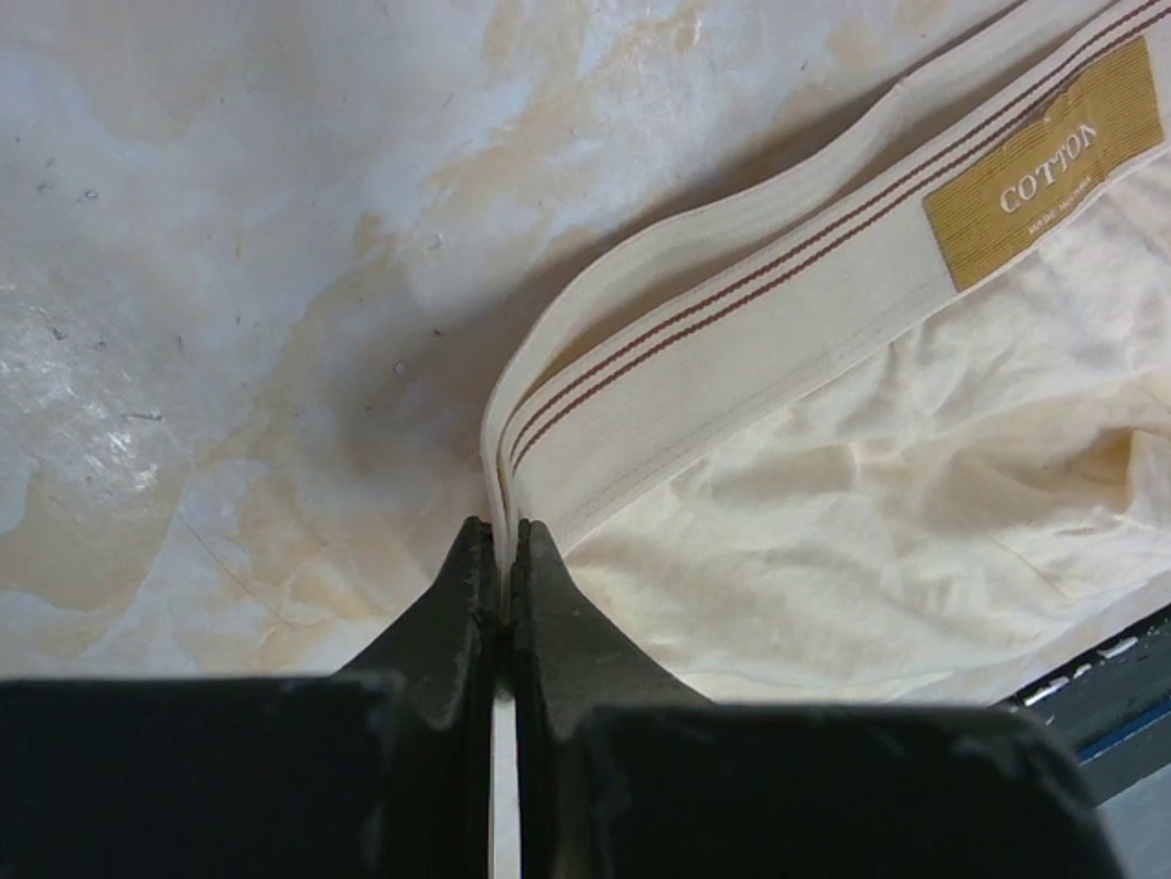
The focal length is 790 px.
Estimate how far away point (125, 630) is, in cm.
15.7
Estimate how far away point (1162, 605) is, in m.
0.296
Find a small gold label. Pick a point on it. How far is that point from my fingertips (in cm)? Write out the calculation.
Where the fingertips would meet: at (508, 542), depth ≈ 14.9 cm
Small gold label: at (1005, 202), depth ≈ 16.0 cm
Ahead = object depth - fingertip depth = 16.0 - 14.9 = 1.1 cm
Right of the fingertips ≈ 10.1 cm
Down from the fingertips ≈ -6.8 cm
Total distance = √(ahead² + right² + down²) = √(1.1² + 10.1² + (-6.8)²) = 12.2 cm
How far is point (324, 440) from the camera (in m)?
0.149
